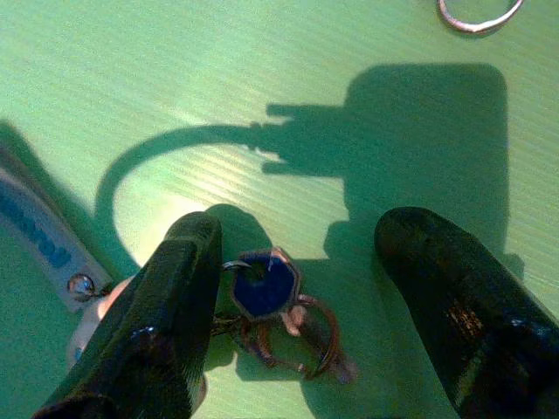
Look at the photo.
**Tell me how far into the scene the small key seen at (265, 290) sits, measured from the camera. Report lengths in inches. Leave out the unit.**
4.0

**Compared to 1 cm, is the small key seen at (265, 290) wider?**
yep

